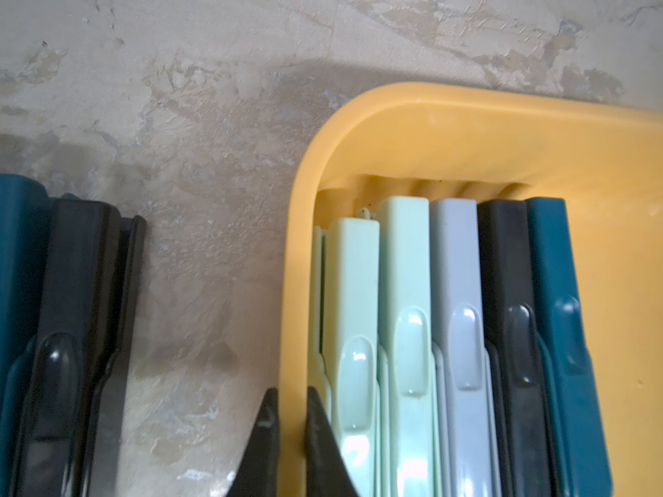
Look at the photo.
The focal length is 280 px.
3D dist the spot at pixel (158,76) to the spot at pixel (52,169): 0.07 m.
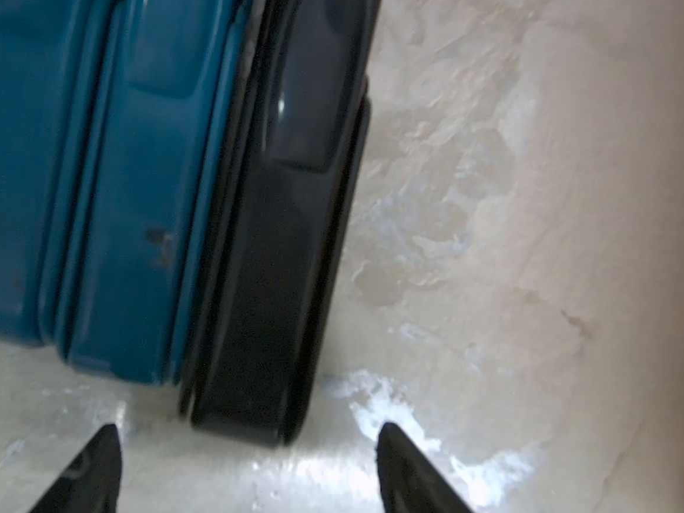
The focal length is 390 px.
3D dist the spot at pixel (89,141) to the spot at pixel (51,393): 0.07 m.
